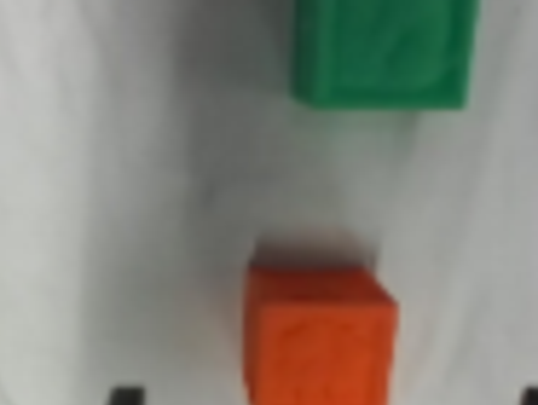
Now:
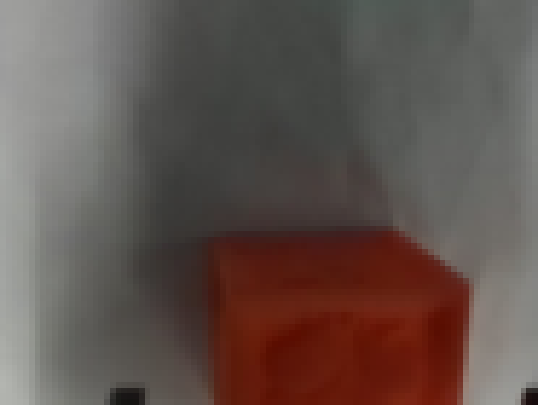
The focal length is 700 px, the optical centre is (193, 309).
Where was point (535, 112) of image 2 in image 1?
[451, 199]
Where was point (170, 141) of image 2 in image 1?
[226, 206]
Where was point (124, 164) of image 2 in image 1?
[197, 218]
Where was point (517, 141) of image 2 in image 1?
[440, 216]
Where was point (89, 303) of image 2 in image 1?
[168, 302]
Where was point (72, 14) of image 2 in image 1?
[173, 130]
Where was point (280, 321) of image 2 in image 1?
[288, 319]
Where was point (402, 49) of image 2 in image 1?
[370, 158]
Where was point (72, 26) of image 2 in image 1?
[172, 136]
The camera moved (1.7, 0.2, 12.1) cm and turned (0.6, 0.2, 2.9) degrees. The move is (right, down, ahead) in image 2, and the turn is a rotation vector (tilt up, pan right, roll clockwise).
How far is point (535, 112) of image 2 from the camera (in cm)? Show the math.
Match in image 1: (451, 199)
Lens distortion: small
Corrected for the turn = (451, 199) rotated by (-0.6, -0.2, -2.9) degrees = (442, 194)
Disparity in x = 442 - 535 = -93 px
Pixels from centre = 442 - 193 = 249 px
Depth = (focal length * move right - pixels from centre * move ahead) / disparity = (700 * 1.7 - 249 * 12.1) / (-93) = (1190 - 3012.9) / (-93) = -1822.9 / (-93) = 19.6 cm
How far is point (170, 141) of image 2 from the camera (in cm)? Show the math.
Match in image 1: (226, 206)
Lens distortion: small
Corrected for the turn = (226, 206) rotated by (-0.6, -0.2, -2.9) degrees = (218, 212)
Disparity in y = 212 - 141 = 71 px
Pixels from centre = 212 - 309 = -97 px
Depth = (focal length * move down - pixels from centre * move ahead) / disparity = (700 * 0.2 - (-97) * 12.1) / 71 = (140 - (-1173.7)) / 71 = 1313.7 / 71 = 18.5 cm
